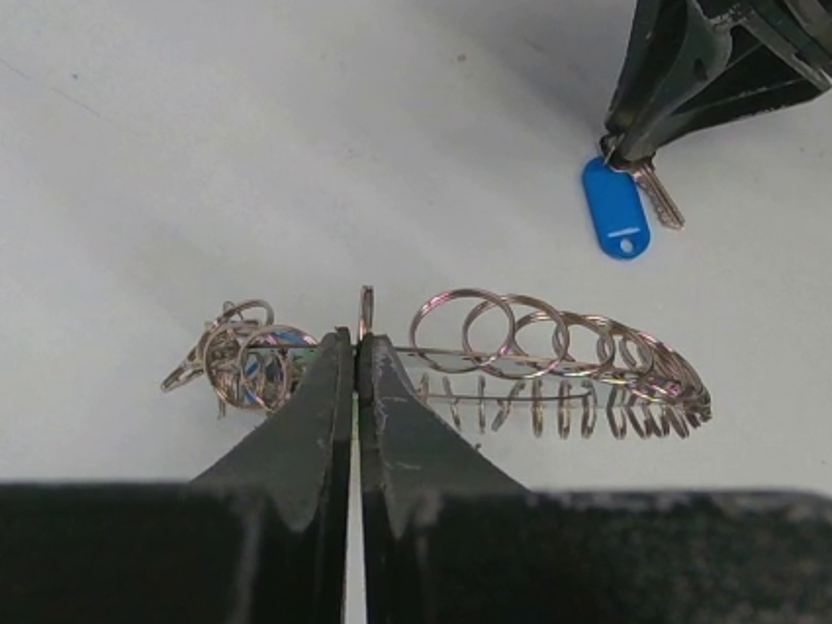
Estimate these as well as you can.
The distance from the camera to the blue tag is 33.6 cm.
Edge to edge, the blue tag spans 2.1 cm.
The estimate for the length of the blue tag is 4.8 cm.
